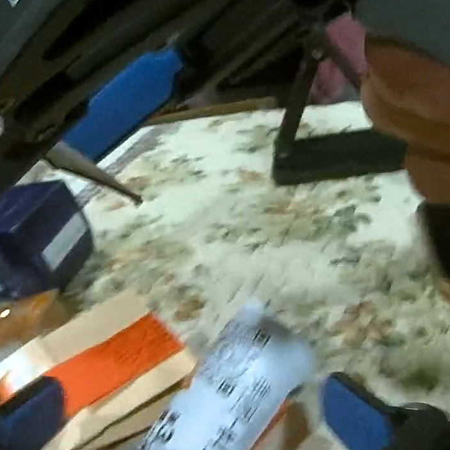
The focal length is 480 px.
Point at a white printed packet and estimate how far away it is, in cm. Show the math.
Pixel: (211, 423)
Endpoints: (184, 390), (253, 445)
Size in the image = √((253 − 184)² + (445 − 390)²) = 88 px
Real size ≈ 3.1 cm
Distance = focal length × real size / size in the image = 480 × 3.1 / 88 = 16.9 cm
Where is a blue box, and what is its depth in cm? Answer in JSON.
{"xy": [28, 245], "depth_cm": 27.5}
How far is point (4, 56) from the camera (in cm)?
6.1
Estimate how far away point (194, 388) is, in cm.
16.6
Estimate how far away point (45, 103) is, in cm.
8.9
